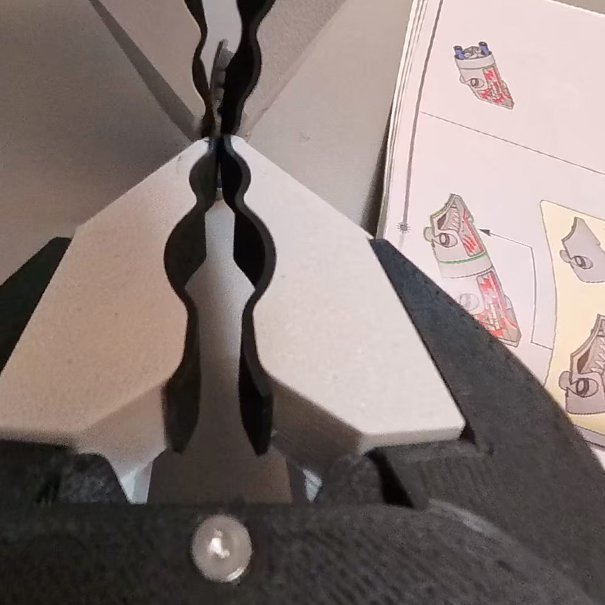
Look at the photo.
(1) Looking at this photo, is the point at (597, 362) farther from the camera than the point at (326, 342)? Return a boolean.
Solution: True
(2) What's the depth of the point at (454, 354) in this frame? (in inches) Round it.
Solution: About 3in
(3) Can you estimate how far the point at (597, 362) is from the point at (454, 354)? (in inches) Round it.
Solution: About 4in
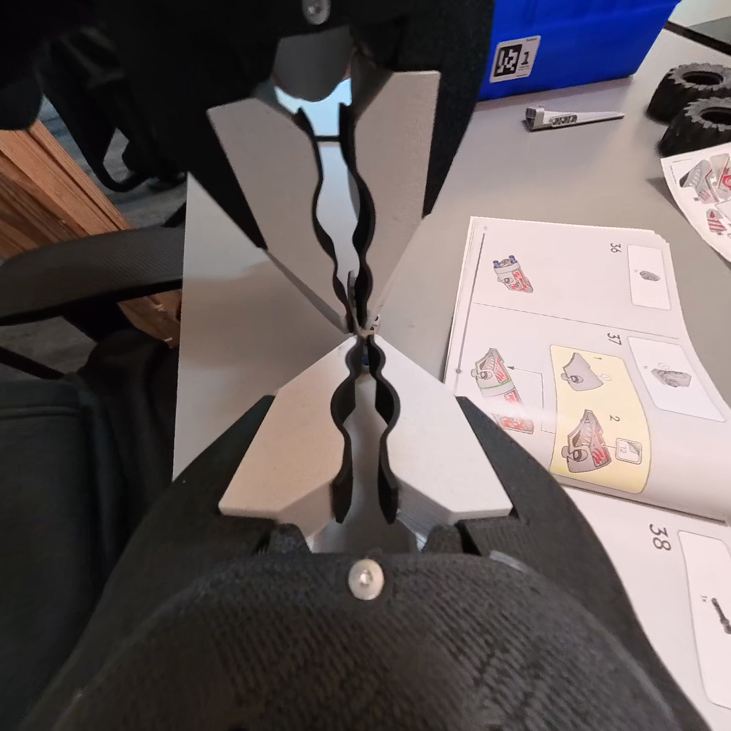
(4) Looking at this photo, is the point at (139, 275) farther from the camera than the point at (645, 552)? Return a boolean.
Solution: True
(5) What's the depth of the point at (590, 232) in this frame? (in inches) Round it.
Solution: About 9in
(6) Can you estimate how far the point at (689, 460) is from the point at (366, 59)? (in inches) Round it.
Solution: About 8in
